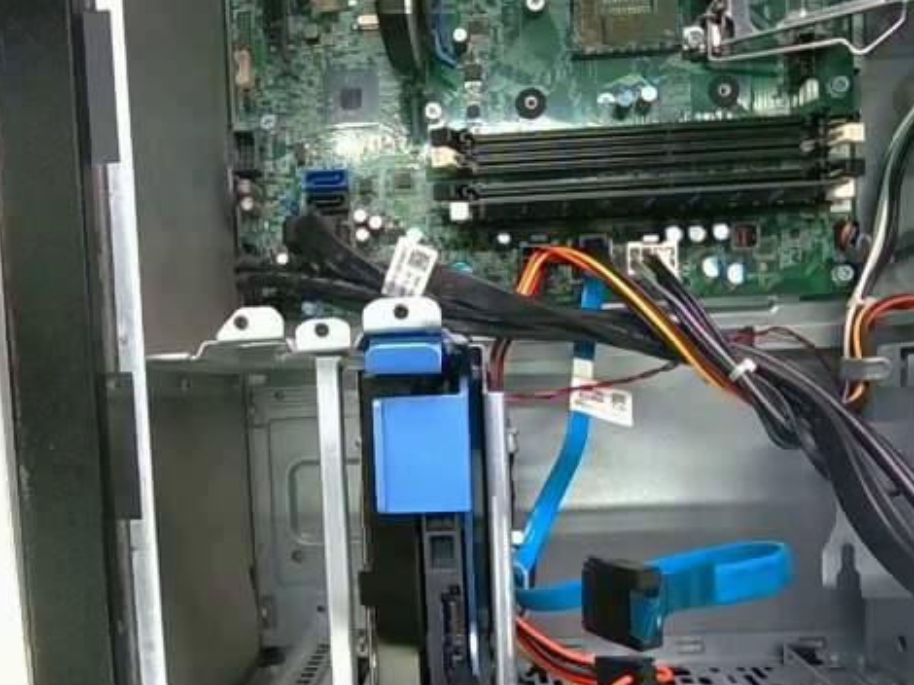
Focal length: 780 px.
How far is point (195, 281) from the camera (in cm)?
25.4
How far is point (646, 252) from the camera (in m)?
0.28
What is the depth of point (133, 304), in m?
0.17
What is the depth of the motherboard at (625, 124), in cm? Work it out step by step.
True size ≈ 23.9 cm
Edge pixels: (234, 124), (858, 124)
Size in pixels = 858 - 234 = 624 px
Depth = focal length * true size / size in pixels = 780 * 23.9 / 624 = 29.9 cm
